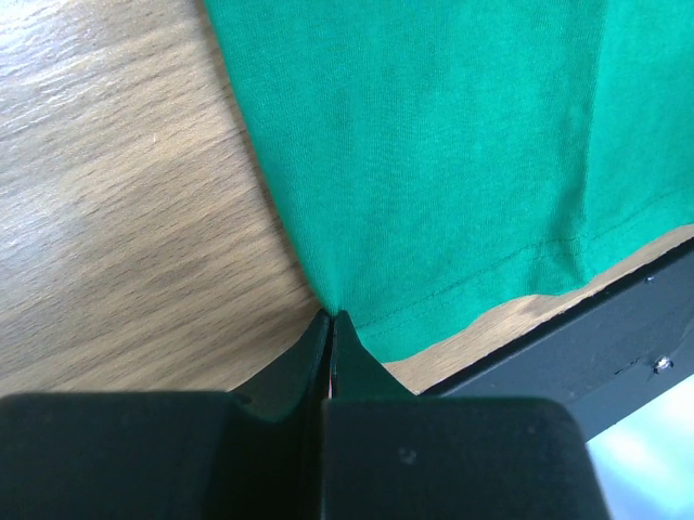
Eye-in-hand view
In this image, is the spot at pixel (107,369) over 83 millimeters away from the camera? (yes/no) yes
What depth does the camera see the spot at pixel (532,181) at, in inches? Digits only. 6
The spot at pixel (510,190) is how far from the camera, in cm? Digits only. 15
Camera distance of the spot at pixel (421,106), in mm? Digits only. 125
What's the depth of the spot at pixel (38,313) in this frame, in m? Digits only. 0.11
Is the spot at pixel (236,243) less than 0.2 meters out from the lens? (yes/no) yes
